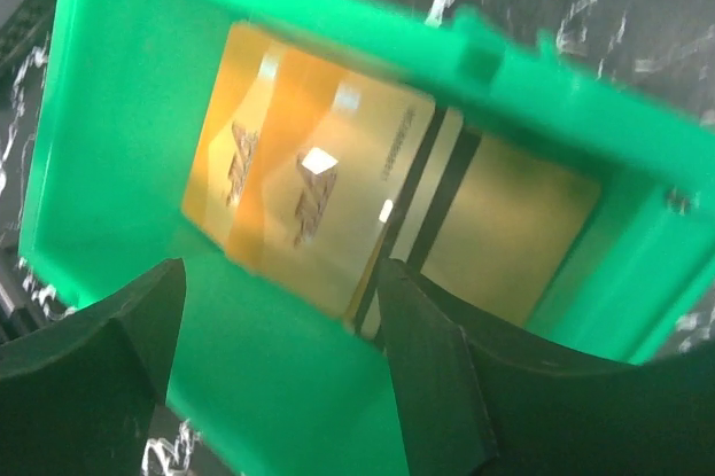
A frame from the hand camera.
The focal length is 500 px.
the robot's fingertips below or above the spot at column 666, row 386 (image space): Above.
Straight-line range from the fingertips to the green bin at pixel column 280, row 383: 3.6 cm.
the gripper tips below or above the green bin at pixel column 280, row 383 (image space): Above.
